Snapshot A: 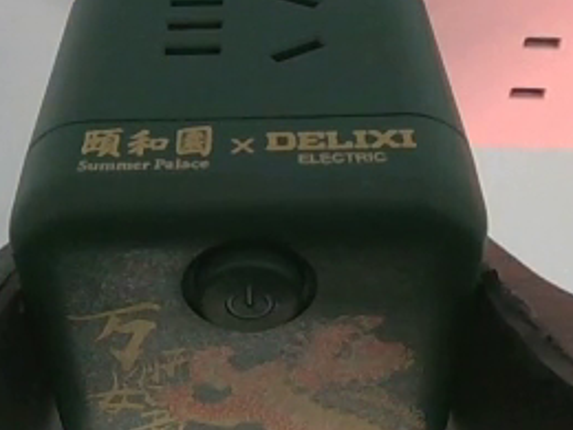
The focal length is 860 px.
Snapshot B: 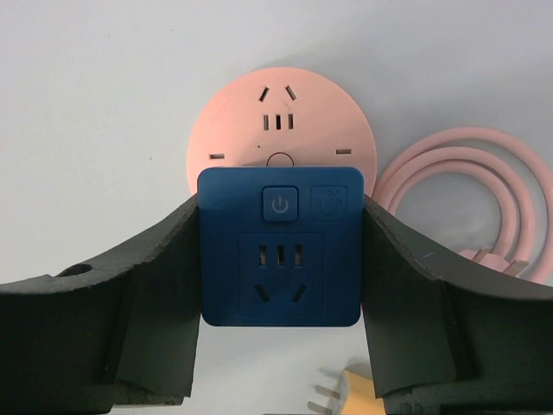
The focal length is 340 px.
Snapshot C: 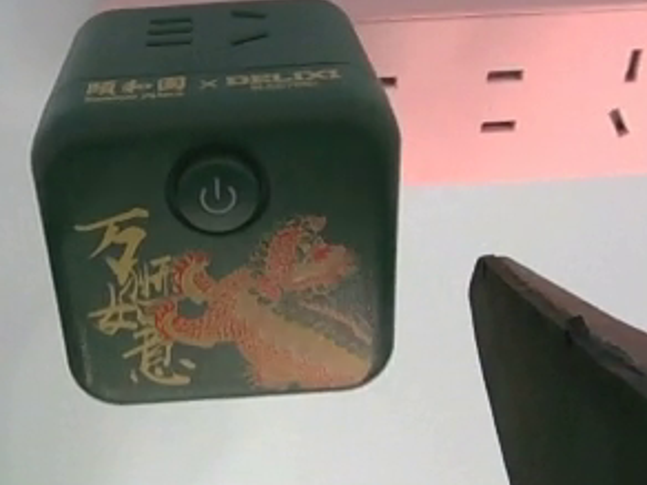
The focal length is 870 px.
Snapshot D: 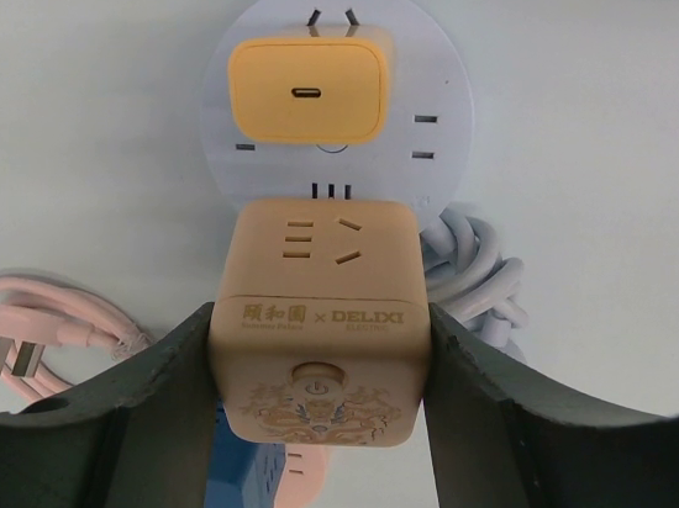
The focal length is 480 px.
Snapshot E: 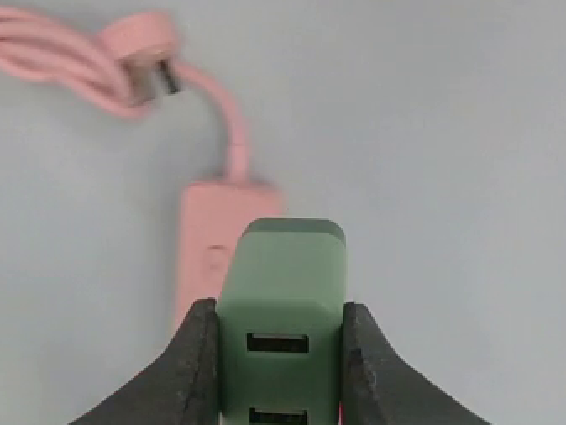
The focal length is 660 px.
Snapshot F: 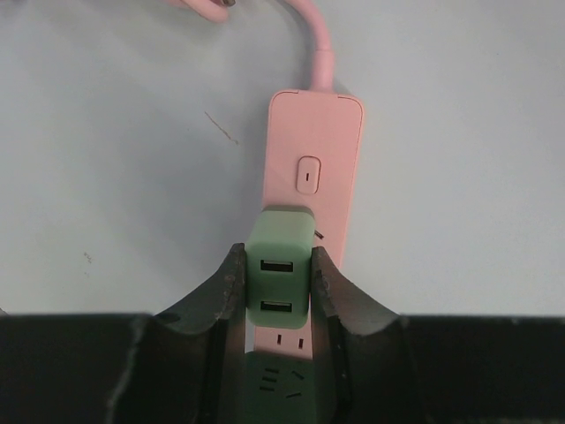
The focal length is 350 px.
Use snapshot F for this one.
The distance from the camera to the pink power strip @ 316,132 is 152 millimeters.
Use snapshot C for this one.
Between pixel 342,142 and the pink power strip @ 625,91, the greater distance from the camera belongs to the pink power strip @ 625,91.
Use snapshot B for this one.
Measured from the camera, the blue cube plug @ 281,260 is 124 millimeters away.
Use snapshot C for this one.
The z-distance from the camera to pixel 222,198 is 131 millimeters.
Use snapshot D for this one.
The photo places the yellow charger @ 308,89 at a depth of 127 millimeters.
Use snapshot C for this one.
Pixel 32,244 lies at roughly 230 millimeters from the camera.
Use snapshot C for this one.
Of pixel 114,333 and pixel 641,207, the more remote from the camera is pixel 641,207.
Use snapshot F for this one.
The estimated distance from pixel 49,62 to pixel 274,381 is 210 millimeters.
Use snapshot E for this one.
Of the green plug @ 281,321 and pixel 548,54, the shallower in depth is the green plug @ 281,321.
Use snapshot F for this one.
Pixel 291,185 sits 163 millimeters from the camera.
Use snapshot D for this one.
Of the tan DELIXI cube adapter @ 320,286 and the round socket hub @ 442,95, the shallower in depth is the tan DELIXI cube adapter.
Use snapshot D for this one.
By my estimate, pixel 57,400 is 78 millimeters from the camera.
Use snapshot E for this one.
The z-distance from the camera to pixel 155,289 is 346 millimeters.
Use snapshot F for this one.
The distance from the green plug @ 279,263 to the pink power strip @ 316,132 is 61 millimeters.
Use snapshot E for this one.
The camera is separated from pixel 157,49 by 295 millimeters.
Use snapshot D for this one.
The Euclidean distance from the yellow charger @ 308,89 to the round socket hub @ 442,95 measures 62 millimeters.
